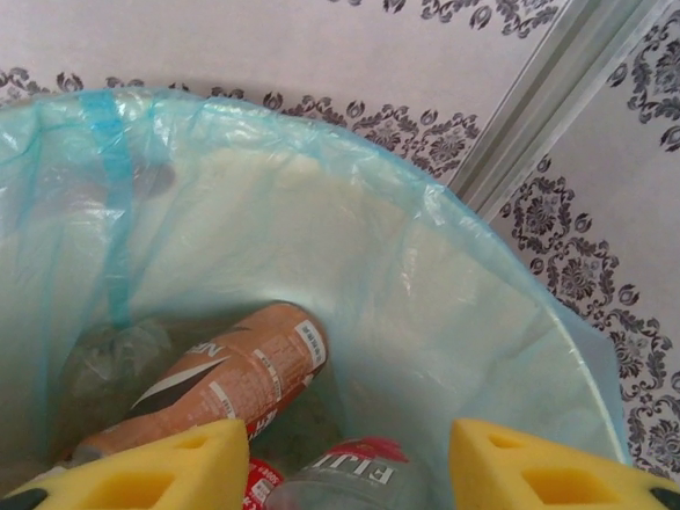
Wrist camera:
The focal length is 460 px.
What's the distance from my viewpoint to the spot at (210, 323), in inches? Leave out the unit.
11
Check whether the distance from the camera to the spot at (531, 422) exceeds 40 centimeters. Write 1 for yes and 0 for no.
0
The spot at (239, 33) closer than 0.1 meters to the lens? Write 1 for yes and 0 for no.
0
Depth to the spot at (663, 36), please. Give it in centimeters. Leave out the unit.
27
